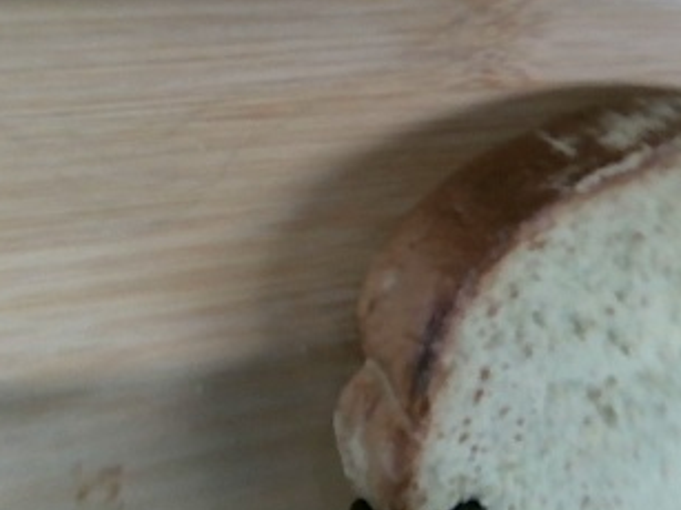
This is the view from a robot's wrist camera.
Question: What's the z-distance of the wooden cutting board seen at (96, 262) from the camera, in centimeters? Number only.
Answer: 14.6

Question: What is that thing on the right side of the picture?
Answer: It's a piece of bread with a brown crust and a pale, airy inside.

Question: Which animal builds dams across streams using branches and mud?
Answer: A beaver.

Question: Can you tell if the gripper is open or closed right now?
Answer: No, it can't be told from this view.

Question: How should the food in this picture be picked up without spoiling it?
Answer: Grip it gently by its firmer outer edge so the soft inside doesn't get squashed.

